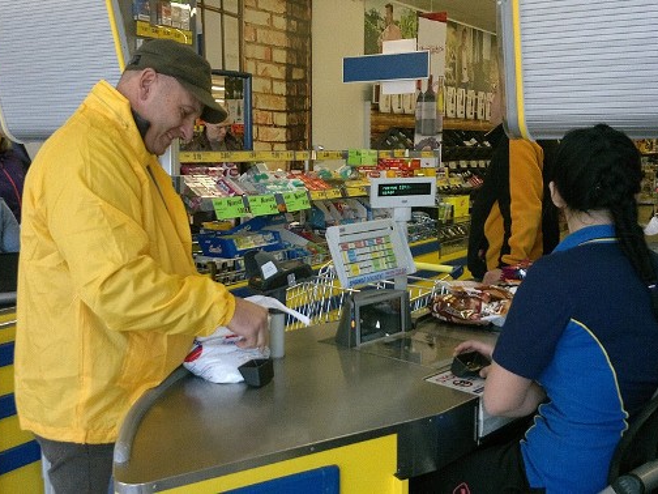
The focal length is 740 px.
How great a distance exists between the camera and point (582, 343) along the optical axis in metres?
1.71

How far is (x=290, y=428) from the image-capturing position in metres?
1.68

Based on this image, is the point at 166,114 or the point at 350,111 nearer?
the point at 166,114

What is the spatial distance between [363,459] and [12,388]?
1837 mm

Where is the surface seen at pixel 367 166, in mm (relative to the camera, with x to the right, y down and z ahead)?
(261, -547, 5071)

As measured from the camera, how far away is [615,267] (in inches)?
67.6

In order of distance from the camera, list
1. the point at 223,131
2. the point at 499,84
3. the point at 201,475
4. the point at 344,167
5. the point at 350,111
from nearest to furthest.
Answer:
the point at 201,475 < the point at 499,84 < the point at 223,131 < the point at 344,167 < the point at 350,111

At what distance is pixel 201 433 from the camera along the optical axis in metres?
1.65

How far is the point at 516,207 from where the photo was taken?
3.53 m

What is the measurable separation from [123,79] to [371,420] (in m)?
1.03

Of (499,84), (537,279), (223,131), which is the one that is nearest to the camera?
(537,279)

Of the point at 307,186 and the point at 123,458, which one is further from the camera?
the point at 307,186

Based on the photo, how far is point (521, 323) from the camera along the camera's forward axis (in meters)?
1.71

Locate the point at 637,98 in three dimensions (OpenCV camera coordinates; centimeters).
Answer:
(78, -38, 192)

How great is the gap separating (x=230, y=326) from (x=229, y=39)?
5.55 m

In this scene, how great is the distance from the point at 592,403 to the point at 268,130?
594 cm

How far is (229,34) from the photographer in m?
6.85

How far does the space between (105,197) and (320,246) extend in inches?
107

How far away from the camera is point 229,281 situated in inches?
148

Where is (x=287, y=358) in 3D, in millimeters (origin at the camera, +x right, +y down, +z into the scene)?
(-124, 334, 2221)

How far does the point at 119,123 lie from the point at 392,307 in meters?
1.09

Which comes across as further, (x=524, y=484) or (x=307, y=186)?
(x=307, y=186)

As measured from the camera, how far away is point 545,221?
3.71 m
